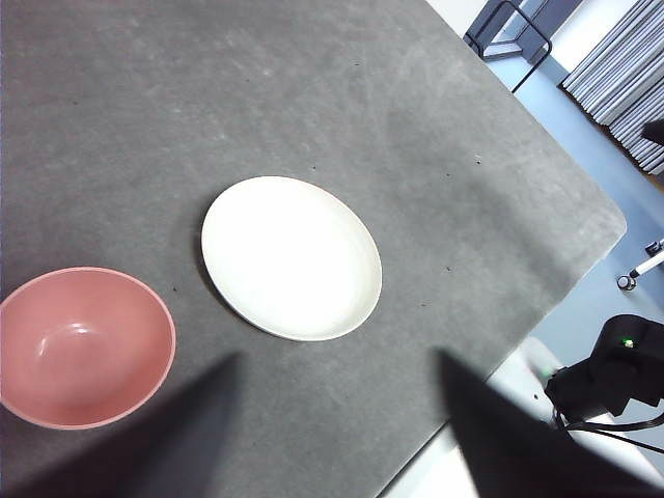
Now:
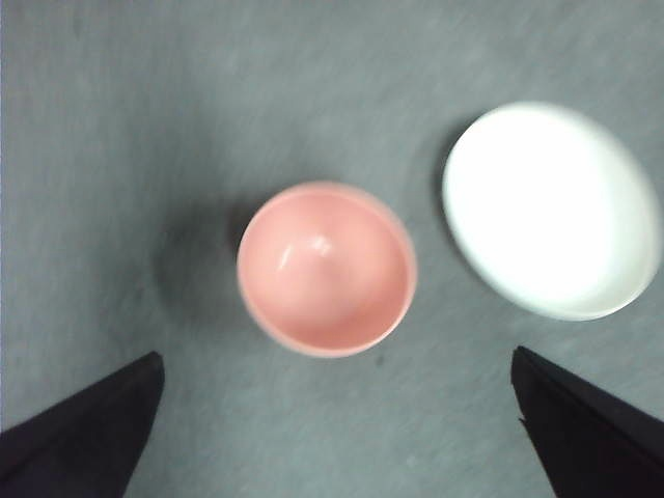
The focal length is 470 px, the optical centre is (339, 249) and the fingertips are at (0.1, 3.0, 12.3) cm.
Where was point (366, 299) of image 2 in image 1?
[134, 367]
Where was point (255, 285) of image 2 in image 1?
[9, 378]
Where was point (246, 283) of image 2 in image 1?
out of view
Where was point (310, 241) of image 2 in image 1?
[69, 325]
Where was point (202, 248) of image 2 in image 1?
out of view
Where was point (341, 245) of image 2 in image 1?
[103, 322]
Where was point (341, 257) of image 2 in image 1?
[104, 334]
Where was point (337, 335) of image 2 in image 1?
[105, 408]
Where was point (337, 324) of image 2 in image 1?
[105, 398]
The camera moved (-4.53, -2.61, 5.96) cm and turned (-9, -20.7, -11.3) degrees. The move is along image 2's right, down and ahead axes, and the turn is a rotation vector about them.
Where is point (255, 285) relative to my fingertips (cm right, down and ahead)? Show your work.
Match in image 1: (9, 378)
Lens distortion: small
Without the rotation = (9, 378) rotated by (9, 20.7, 11.3) degrees = (213, 247)
Parallax in x = 213 - 255 = -42 px
Pixels from centre = 213 - 339 = -126 px
Depth = (focal length * move right - pixels from centre * move ahead) / parallax = (470 * (-4.53) - (-126) * 5.96) / (-42) = (-2129.1 - (-750.96)) / (-42) = -1378.14 / (-42) = 32.8 cm
Right of the camera = (x - centre x) * depth / focal length = (255 - 339) * 32.8 / 470 = -5.9 cm
Down from the camera = (y - centre y) * depth / focal length = (285 - 249) * 32.8 / 470 = 2.5 cm
Offset = (right, down, depth) - fingertips = (-5.9, 2.5, 32.8) - (0.1, 3.0, 12.3) = (-6.0, -0.5, 20.5) cm
Would closing now pinch that exact spot? no
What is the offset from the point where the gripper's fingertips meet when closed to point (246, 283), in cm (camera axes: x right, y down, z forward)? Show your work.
Match in image 1: out of view, so can't triangulate
Estimated depth ≈ 30.6 cm
Right of the camera = (x - centre x) * depth / focal length = (246 - 339) * 30.6 / 470 = -6.1 cm
Down from the camera = (y - centre y) * depth / focal length = (283 - 249) * 30.6 / 470 = 2.2 cm
Offset = (right, down, depth) - fingertips = (-6.1, 2.2, 30.6) - (0.1, 3.0, 12.3) = (-6.2, -0.8, 18.3) cm
Would closing now pinch that exact spot? no
